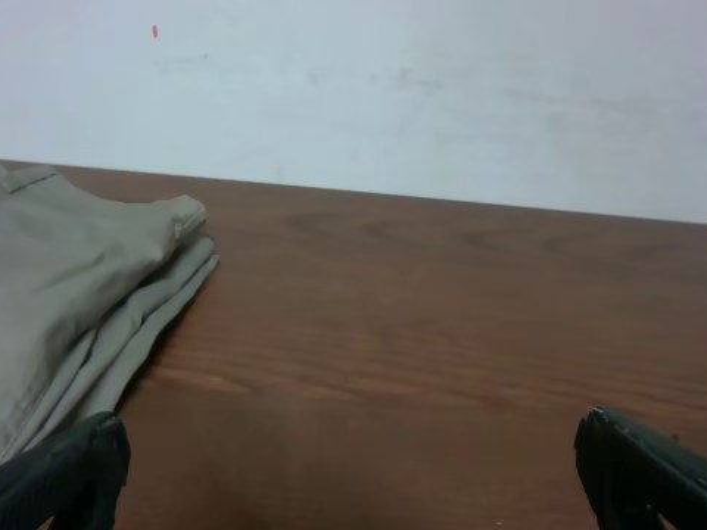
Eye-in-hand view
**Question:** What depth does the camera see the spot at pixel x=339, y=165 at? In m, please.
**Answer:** Roughly 0.595 m.

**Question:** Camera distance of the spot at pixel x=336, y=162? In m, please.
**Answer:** Roughly 0.592 m.

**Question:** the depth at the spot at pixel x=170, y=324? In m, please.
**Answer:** Roughly 0.363 m.

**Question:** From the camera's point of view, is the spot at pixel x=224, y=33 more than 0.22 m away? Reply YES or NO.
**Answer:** YES.

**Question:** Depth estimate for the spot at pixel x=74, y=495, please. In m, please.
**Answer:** Roughly 0.077 m.

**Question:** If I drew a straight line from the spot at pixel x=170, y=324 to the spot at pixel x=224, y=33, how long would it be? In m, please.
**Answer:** Roughly 0.337 m.

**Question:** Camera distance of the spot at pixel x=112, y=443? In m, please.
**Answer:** Roughly 0.089 m.

